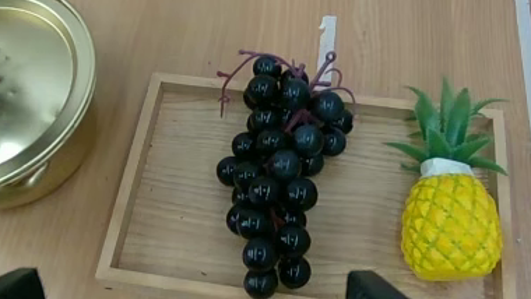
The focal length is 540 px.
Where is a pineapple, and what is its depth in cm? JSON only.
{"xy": [450, 218], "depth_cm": 30.9}
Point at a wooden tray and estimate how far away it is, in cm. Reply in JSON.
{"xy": [171, 243], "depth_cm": 36.7}
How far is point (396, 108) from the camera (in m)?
0.392
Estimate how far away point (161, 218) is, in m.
0.376
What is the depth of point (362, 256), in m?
0.359
